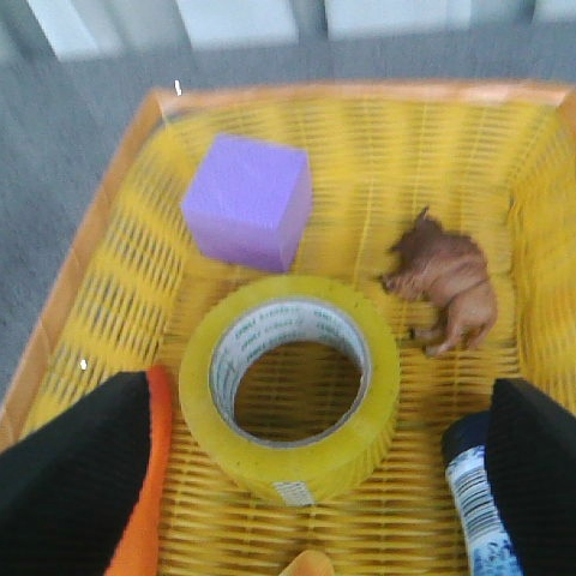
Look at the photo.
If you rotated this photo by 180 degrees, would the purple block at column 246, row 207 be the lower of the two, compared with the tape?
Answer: yes
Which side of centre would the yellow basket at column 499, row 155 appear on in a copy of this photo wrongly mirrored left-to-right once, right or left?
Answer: left
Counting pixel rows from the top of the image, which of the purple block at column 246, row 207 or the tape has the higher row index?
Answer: the tape
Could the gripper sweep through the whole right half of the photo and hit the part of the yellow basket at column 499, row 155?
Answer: yes
